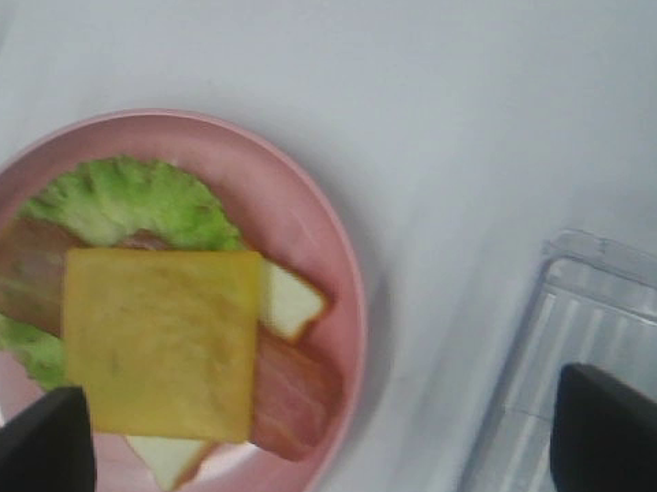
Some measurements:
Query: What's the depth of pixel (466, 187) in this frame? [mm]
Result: Around 320 mm
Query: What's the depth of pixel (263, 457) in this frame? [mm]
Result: Around 305 mm
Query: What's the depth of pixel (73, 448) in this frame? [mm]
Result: Around 109 mm
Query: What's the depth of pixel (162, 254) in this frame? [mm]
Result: Around 292 mm
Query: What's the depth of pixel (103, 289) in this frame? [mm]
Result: Around 294 mm
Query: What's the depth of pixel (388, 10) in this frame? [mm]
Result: Around 335 mm
